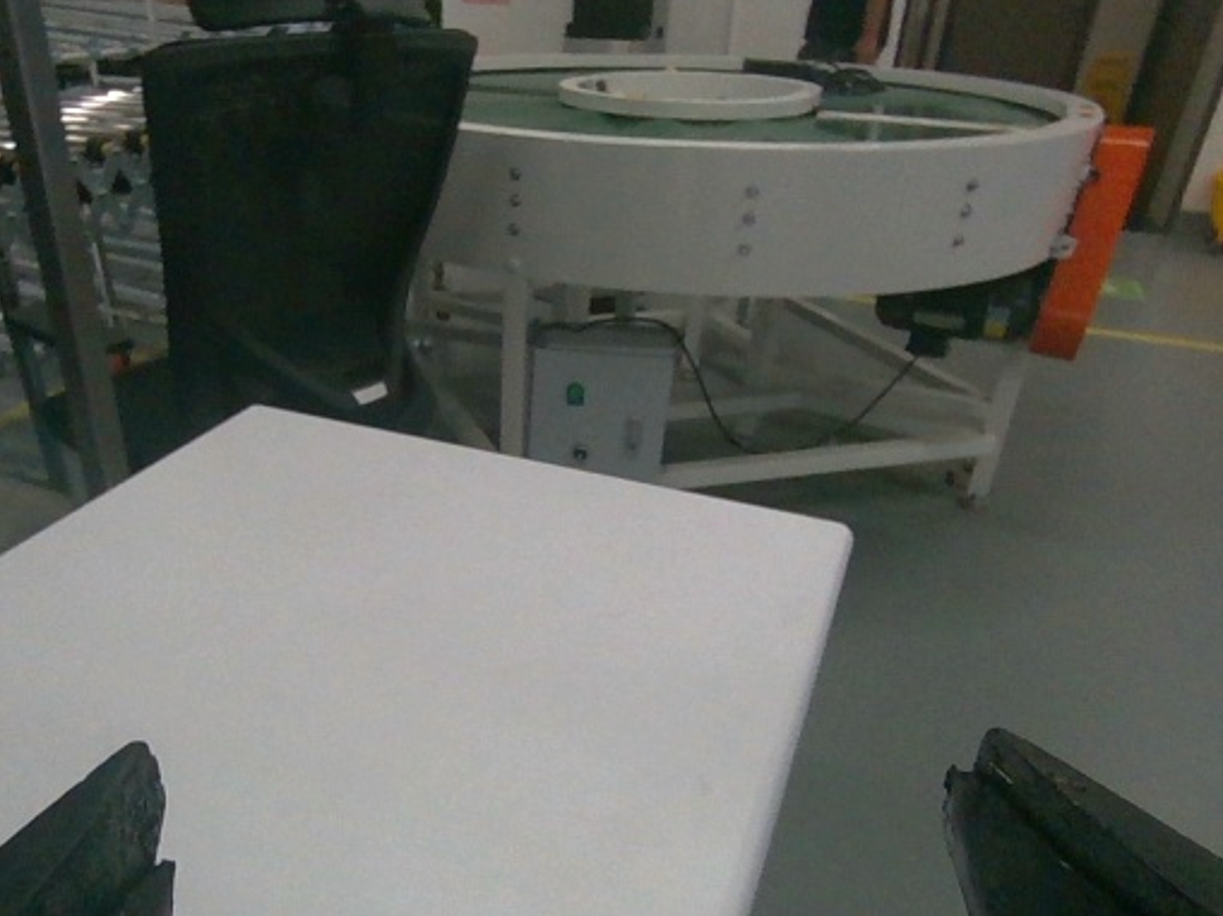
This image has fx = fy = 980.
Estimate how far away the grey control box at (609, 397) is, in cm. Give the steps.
Real span ≈ 25.4 cm
Endpoints: (532, 386), (668, 406)
Span in pixels = sqrt((668 - 532)^2 + (406 - 386)^2) = 137 px
Distance from the camera = focal length * real span / span in pixels = 980 * 25.4 / 137 = 181.7 cm
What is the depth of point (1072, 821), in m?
0.09
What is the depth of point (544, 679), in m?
0.52
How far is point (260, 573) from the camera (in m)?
0.61
